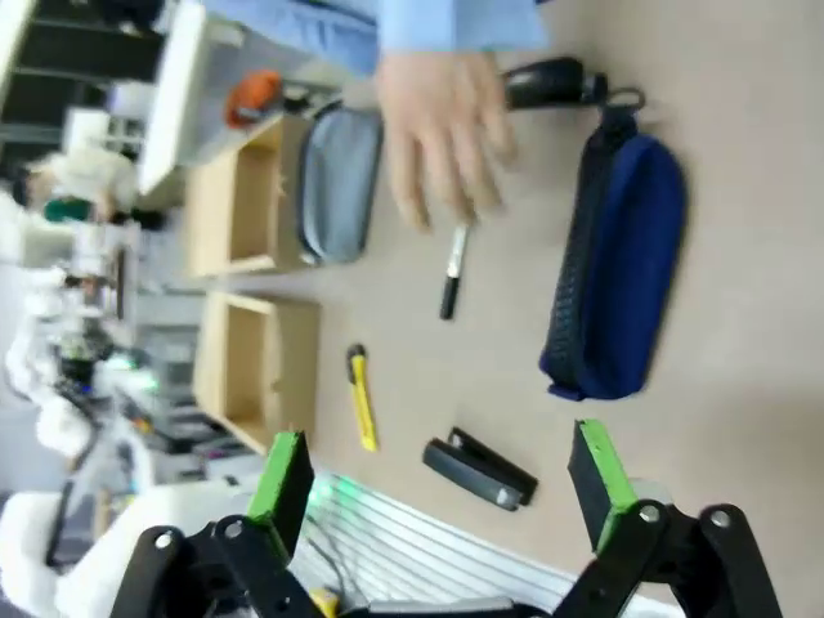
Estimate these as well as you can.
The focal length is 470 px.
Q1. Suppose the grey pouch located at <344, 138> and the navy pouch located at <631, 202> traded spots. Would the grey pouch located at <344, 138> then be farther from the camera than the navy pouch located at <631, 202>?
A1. no

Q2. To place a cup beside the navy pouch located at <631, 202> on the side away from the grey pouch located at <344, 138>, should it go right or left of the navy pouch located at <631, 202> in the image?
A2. right

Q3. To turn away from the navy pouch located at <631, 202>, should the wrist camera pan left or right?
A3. left

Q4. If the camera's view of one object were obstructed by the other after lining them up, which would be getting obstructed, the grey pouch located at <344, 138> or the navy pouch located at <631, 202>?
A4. the grey pouch

